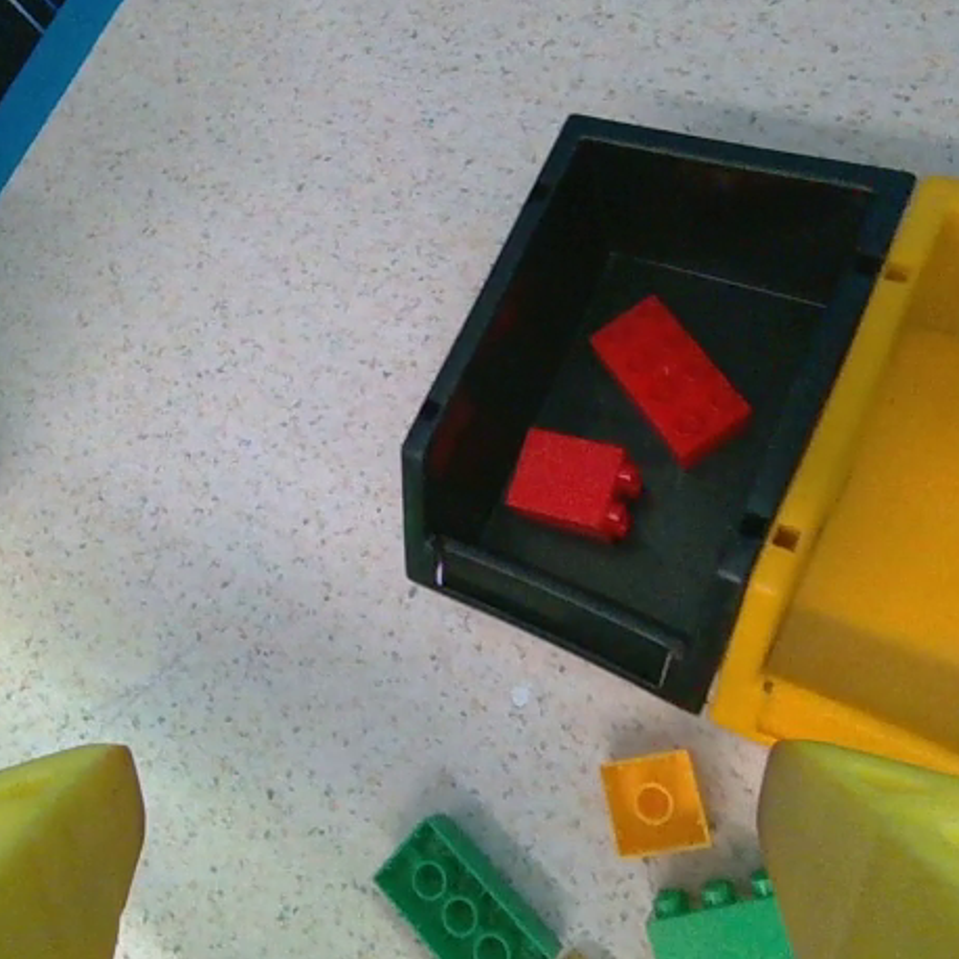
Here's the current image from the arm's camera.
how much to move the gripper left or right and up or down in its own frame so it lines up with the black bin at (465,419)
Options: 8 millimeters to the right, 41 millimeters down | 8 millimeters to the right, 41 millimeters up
8 millimeters to the right, 41 millimeters down

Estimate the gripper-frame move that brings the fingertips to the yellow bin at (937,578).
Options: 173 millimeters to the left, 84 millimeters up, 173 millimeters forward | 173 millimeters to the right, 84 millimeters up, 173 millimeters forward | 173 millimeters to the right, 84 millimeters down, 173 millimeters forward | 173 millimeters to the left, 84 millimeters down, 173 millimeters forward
173 millimeters to the right, 84 millimeters down, 173 millimeters forward

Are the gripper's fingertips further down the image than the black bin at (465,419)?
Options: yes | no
yes

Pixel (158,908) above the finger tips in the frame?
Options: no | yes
no

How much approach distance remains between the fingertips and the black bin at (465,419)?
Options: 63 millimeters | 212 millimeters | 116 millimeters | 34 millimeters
212 millimeters

